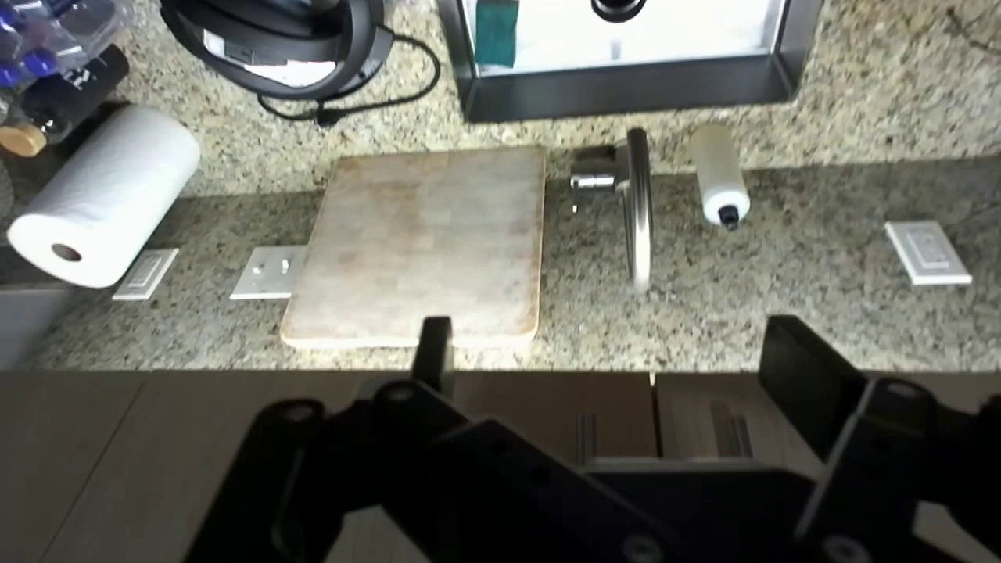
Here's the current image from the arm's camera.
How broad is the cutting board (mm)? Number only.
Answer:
383
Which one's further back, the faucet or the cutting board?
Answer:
cutting board
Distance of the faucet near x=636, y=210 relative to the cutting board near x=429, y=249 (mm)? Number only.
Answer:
362
